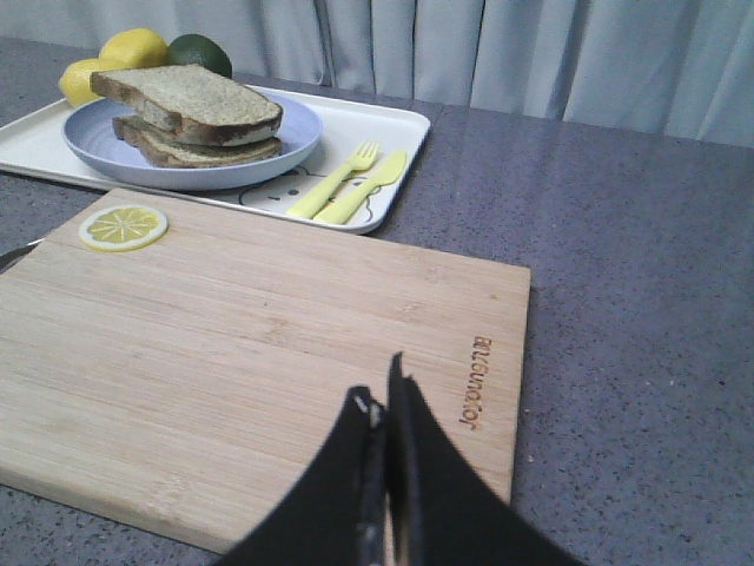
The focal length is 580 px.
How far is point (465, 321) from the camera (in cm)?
35.8
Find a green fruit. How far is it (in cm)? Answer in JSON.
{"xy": [192, 47], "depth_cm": 62.9}
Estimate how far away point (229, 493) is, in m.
0.255
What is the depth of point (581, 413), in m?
0.326
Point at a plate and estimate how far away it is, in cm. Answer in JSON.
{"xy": [90, 138], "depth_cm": 53.0}
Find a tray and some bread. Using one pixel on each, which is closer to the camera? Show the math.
Tray: at (32, 146), depth ≈ 54.8 cm
Bread: at (186, 100), depth ≈ 49.1 cm
Compare the depths: 49.1 < 54.8
Answer: bread
